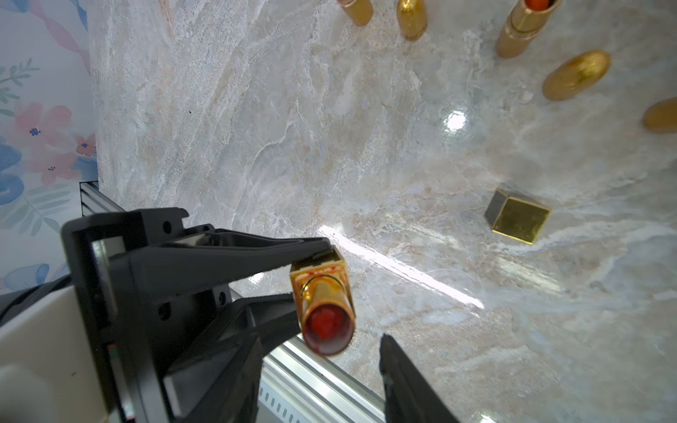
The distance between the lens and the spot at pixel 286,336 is 102 millimetres.
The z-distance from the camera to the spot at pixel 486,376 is 208 millimetres.
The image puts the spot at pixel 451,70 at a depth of 178 millimetres.
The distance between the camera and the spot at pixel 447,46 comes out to 176 millimetres.
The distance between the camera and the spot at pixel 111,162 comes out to 429 millimetres.
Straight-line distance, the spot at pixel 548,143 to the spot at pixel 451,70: 82 millimetres.
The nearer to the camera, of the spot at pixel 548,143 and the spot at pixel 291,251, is the spot at pixel 291,251.
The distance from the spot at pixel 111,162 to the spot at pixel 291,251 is 502 millimetres.
